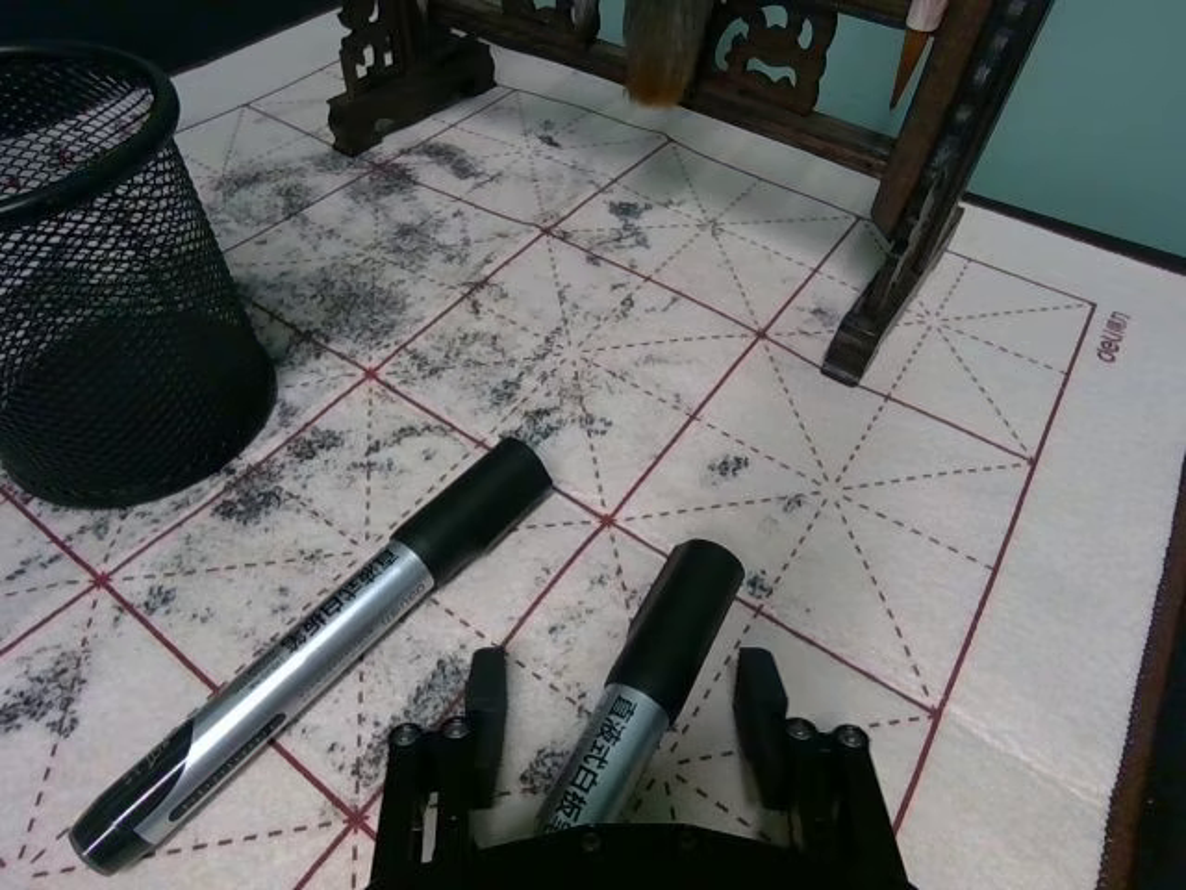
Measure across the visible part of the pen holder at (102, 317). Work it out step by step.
Physical size ≈ 12.2 cm
Opposite edges: (138, 58), (138, 503)
Size in pixels = 503 - 58 = 445 px
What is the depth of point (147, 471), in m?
0.210
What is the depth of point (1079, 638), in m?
0.196
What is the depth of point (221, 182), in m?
0.329
